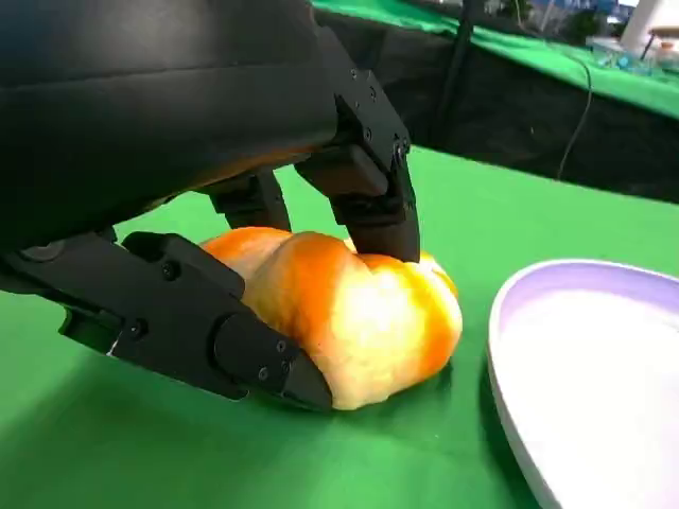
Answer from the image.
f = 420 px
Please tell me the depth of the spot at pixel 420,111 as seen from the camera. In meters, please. 0.792
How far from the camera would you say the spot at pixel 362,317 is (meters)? 0.123
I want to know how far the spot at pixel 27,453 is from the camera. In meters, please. 0.118
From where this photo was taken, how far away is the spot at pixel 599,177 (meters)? 0.763
